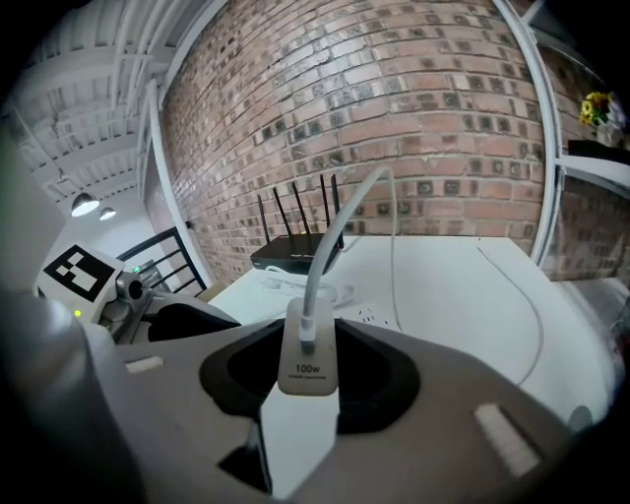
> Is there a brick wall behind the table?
Yes, there is.
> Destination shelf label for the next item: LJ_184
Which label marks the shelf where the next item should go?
The next item should go to the shelf labelled LJ_184.
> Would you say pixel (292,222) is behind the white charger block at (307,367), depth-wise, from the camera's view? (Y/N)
Y
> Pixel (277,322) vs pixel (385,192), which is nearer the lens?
pixel (277,322)
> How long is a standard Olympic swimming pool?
A standard Olympic swimming pool is 50 metres long.
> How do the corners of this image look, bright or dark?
Dark, almost black
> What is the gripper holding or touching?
A white block marked 100w, with a cable plugged in
